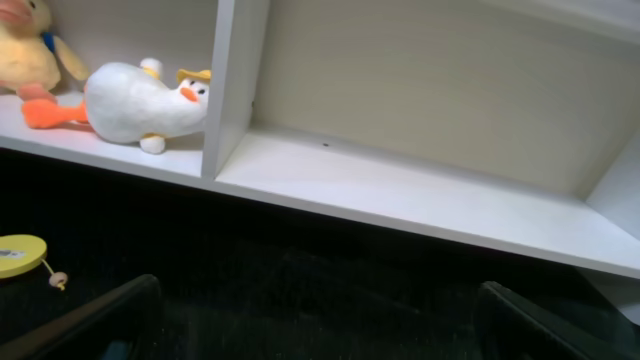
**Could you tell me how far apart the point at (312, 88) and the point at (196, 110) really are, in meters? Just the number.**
0.188

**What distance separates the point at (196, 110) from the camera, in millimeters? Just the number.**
307

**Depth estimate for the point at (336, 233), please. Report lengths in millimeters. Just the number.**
420

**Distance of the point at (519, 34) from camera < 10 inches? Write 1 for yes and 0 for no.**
0

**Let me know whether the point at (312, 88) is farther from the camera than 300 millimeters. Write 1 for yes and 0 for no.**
1

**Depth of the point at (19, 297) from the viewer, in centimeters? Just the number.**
25.0

